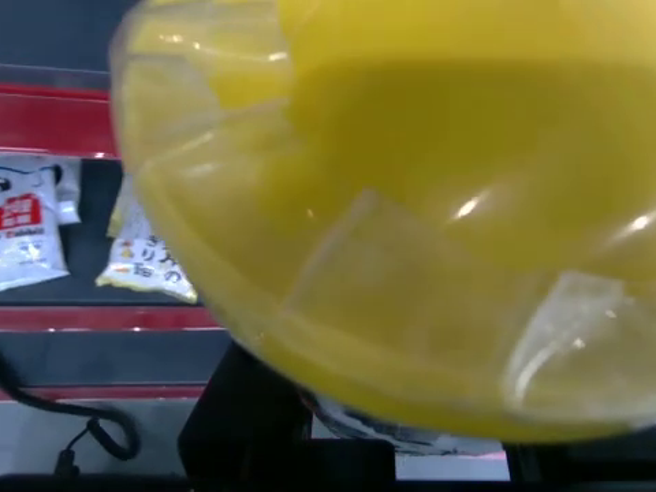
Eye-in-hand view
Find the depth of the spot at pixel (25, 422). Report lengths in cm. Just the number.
98.7

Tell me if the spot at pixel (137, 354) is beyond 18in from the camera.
Yes

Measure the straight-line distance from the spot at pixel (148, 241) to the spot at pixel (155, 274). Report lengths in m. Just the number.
0.047

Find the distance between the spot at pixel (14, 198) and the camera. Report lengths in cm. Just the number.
62.6

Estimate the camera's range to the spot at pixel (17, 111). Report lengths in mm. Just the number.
260

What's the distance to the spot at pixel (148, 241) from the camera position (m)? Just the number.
0.636

